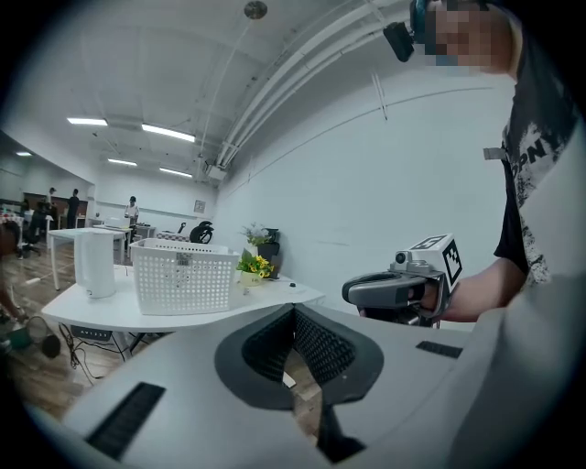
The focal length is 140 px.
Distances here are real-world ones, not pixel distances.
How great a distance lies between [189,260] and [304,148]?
1575 mm

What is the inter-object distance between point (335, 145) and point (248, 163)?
2.450 meters

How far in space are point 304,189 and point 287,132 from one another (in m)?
1.156

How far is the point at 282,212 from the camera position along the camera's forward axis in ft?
5.187

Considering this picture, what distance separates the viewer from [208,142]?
308.0cm

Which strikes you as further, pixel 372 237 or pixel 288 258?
pixel 288 258

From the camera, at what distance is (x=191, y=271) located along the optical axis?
36.0cm

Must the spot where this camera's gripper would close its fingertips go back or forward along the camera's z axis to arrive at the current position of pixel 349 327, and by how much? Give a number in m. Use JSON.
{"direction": "back", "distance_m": 0.047}

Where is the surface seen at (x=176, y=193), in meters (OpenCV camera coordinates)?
(-4.764, -1.752, 4.581)

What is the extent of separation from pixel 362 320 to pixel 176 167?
6.813 meters

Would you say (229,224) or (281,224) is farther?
(229,224)

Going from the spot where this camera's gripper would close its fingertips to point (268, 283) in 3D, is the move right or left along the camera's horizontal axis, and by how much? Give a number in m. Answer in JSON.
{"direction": "left", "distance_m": 0.157}

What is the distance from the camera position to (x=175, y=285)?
1.083 feet

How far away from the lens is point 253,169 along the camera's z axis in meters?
2.579

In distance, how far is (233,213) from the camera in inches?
126.04

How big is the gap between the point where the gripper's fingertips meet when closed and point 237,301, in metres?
0.545

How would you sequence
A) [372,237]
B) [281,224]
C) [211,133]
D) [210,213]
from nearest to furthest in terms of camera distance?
1. [372,237]
2. [281,224]
3. [211,133]
4. [210,213]

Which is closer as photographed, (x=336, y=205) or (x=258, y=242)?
(x=258, y=242)

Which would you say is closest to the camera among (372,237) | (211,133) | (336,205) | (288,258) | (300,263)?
(372,237)

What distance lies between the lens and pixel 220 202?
494.7 cm

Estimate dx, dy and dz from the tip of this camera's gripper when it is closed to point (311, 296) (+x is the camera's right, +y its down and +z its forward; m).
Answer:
(0.099, 0.277, 0.610)

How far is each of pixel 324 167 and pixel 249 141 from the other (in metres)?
3.239

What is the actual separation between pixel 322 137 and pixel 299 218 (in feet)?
2.851

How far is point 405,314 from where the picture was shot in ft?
0.503

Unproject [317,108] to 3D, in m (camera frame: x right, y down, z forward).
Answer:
(0.304, -1.560, 1.319)

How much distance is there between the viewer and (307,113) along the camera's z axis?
146.4cm

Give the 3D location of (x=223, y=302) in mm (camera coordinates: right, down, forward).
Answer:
(-243, 237, 436)
